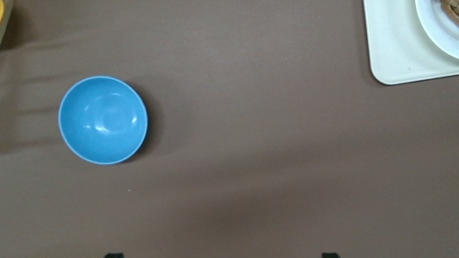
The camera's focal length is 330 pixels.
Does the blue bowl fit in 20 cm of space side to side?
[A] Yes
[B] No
A
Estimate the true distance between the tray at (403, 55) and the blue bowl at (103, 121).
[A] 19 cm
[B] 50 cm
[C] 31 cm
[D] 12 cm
B
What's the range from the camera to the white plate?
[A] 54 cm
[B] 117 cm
A
